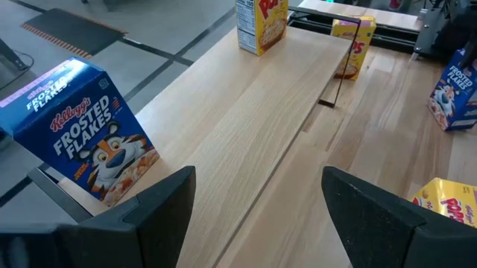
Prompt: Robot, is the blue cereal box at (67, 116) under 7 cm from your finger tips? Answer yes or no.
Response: no

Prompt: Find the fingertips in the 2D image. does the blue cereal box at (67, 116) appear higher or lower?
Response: higher

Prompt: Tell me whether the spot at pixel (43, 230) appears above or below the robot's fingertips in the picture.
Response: below

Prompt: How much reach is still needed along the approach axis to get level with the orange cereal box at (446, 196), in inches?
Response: ~4.1 in

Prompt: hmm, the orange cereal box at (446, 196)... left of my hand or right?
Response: right

